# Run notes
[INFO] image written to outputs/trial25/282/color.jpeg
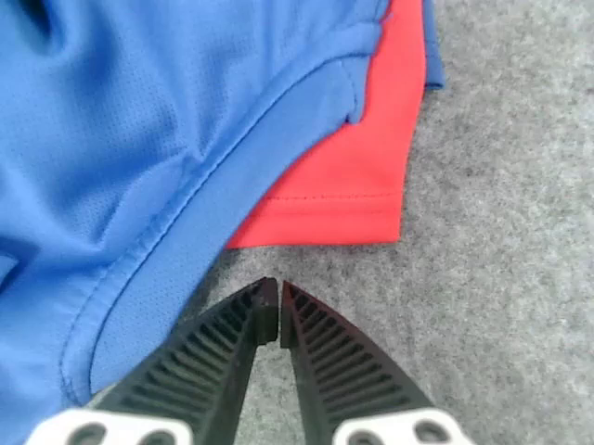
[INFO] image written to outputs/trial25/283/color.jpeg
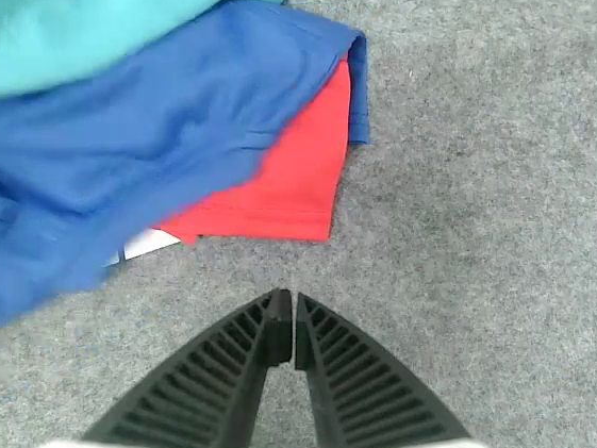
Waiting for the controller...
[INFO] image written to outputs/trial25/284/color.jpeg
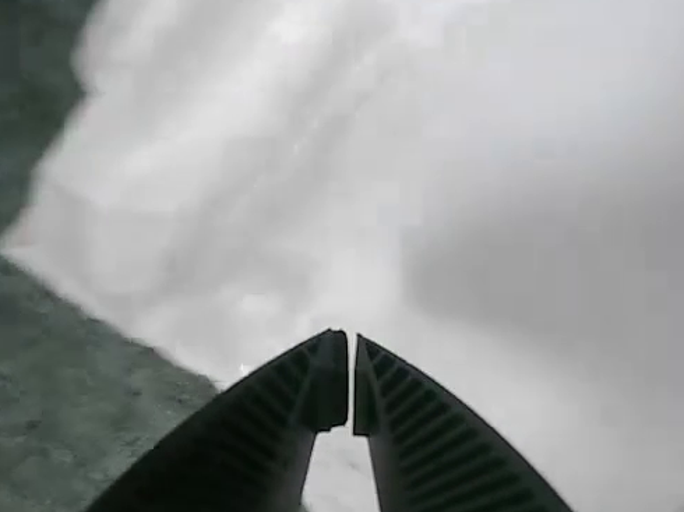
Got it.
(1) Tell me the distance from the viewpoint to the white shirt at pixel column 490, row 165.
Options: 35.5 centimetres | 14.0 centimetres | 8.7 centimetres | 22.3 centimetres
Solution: 14.0 centimetres
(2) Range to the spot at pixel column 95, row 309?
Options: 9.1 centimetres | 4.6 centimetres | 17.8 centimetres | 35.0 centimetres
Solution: 17.8 centimetres
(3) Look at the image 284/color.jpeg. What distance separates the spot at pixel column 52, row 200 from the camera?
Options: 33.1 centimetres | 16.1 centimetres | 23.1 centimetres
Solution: 16.1 centimetres
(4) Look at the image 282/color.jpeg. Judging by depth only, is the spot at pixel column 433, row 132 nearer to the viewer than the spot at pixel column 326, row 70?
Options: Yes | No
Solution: No
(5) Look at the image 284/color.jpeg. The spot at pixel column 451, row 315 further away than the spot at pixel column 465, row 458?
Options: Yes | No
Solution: Yes
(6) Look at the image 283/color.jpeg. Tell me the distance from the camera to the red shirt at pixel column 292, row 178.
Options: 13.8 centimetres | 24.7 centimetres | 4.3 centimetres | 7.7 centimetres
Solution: 24.7 centimetres
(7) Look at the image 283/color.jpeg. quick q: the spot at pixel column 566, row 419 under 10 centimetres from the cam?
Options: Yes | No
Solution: No
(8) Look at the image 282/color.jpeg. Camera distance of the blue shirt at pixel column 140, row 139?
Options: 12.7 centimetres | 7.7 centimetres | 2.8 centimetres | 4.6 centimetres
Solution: 12.7 centimetres
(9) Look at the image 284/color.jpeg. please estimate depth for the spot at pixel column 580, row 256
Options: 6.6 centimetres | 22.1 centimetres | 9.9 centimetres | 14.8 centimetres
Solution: 14.8 centimetres
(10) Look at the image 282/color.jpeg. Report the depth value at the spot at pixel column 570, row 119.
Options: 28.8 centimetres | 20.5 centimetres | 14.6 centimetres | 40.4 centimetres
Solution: 14.6 centimetres
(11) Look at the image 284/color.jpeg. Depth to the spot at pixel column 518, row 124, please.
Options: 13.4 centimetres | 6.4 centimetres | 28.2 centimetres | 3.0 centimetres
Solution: 13.4 centimetres
